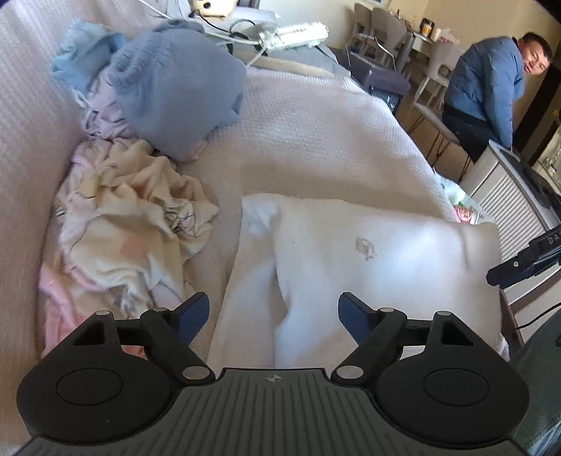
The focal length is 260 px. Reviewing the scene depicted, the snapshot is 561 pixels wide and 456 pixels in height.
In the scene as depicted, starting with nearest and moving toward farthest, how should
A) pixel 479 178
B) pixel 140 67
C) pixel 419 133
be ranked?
pixel 140 67 → pixel 479 178 → pixel 419 133

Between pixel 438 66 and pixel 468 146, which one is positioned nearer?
pixel 468 146

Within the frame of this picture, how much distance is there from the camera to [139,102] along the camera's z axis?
0.668 ft

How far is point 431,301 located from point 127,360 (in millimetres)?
253

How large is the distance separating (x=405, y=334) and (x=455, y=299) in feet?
0.670

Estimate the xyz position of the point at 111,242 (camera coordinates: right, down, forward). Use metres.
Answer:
(-0.109, 0.005, 0.155)

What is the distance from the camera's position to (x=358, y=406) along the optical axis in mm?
47

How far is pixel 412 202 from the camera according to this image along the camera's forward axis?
0.322 metres

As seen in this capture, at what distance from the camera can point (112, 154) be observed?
191 millimetres

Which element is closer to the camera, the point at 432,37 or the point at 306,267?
the point at 306,267

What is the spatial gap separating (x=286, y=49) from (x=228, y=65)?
324 mm

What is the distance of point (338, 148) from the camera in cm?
35.0

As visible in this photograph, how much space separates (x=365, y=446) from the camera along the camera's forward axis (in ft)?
0.119

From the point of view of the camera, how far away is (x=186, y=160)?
278 mm

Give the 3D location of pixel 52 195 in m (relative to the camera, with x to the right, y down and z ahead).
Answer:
(-0.201, -0.036, 0.175)

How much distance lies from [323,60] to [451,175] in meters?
1.187

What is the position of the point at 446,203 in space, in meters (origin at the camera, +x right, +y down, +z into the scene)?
(0.276, -0.050, 0.351)

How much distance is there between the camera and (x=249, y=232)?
0.258 m

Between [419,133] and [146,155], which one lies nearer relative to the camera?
[146,155]

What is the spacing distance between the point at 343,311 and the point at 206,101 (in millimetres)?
250

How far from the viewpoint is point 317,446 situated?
0.038 metres

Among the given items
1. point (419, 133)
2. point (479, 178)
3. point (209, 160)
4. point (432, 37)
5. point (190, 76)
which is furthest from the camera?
point (432, 37)

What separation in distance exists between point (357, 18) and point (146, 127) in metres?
3.183
